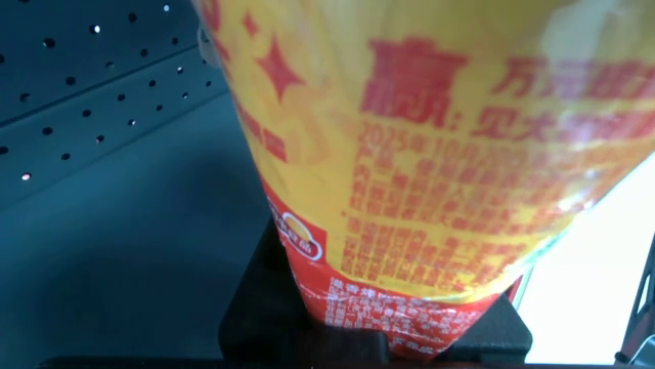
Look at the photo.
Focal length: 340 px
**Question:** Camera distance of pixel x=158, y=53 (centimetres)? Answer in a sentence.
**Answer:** From the lens, pixel x=158, y=53 is about 23.6 centimetres away.

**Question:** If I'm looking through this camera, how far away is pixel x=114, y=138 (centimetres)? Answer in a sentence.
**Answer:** The camera depth at pixel x=114, y=138 is 24.4 centimetres.

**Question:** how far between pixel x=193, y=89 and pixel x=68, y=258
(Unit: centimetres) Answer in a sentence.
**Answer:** The actual distance between pixel x=193, y=89 and pixel x=68, y=258 is close to 15.7 centimetres.

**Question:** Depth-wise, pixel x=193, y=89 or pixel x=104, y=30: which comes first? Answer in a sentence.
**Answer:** Between pixel x=104, y=30 and pixel x=193, y=89, the nearer to the camera turns out to be pixel x=104, y=30.

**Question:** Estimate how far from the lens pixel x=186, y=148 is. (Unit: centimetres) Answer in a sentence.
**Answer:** The range from the camera to pixel x=186, y=148 is 27.6 centimetres.

